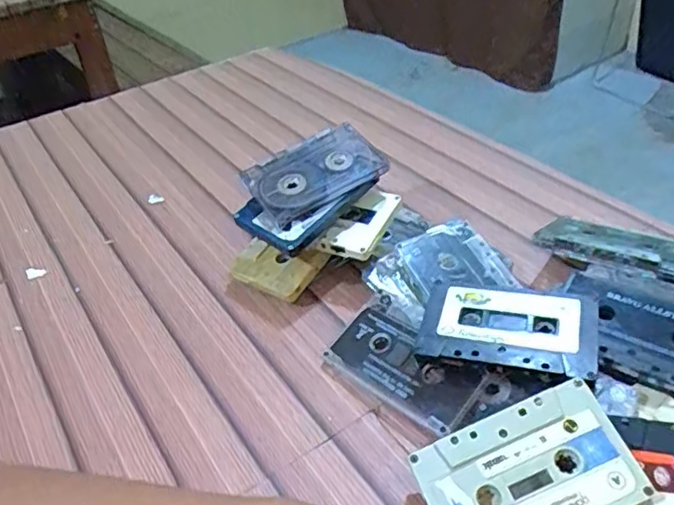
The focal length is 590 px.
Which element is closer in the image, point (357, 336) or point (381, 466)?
point (381, 466)

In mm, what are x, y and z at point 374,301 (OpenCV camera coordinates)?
(26, 33, 401)

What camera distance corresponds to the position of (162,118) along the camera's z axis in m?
0.76

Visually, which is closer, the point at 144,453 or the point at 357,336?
the point at 144,453

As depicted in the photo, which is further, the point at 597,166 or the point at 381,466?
the point at 597,166

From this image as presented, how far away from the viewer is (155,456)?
1.132ft

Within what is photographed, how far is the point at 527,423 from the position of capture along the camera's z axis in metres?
0.30

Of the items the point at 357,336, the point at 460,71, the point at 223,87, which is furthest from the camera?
the point at 460,71

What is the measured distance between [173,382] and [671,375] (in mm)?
298

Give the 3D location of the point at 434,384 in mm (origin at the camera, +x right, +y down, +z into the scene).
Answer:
(58, 79, 352)

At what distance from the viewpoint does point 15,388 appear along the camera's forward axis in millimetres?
397

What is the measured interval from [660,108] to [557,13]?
0.51 meters

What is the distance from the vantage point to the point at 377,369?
0.37 meters

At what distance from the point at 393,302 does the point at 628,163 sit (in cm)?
189.0

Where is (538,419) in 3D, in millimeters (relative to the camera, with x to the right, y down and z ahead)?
(103, 85, 302)

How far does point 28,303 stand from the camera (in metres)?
0.46

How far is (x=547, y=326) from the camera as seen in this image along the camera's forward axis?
0.35 m

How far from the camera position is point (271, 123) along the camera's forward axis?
3.045 feet

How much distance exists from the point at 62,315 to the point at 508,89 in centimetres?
222.4

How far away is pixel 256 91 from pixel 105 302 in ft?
1.65

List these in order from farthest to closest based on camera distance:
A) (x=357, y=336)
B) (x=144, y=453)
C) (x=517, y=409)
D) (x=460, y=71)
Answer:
(x=460, y=71) > (x=357, y=336) > (x=144, y=453) > (x=517, y=409)

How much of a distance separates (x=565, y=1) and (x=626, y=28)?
1.451 feet

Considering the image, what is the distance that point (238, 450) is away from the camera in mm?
344
